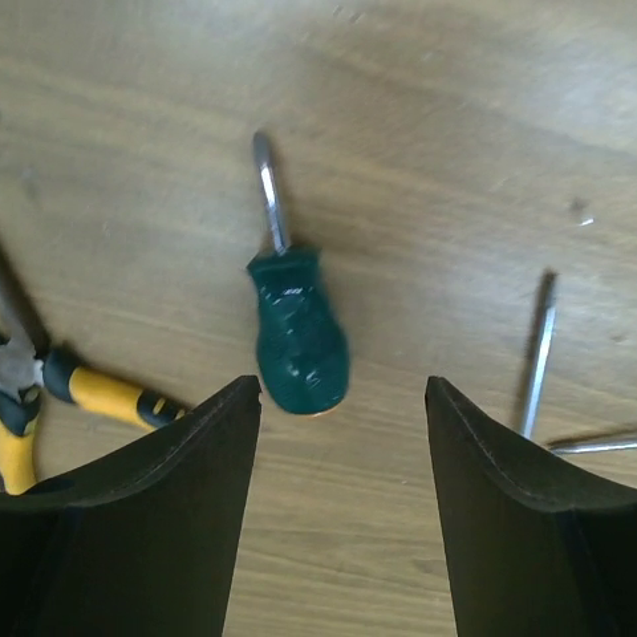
Does the end effector need a leftward or rightward shift to align with the green-handled screwdriver at (301,344)?
(A) left (B) right
Answer:
A
Robot self-check: advance 4.9 centimetres in gripper direction; still short of the green-handled screwdriver at (301,344)?
(A) Yes (B) No
Answer:
B
